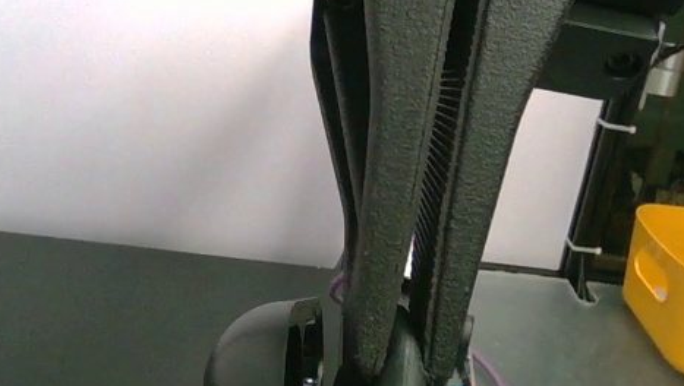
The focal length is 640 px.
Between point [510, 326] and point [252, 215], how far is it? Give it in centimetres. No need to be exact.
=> About 32 cm.
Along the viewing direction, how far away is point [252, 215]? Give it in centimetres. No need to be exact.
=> It's roughly 76 cm from the lens.
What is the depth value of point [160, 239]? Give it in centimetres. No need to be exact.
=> Roughly 77 cm.
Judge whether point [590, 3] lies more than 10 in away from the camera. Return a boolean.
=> false
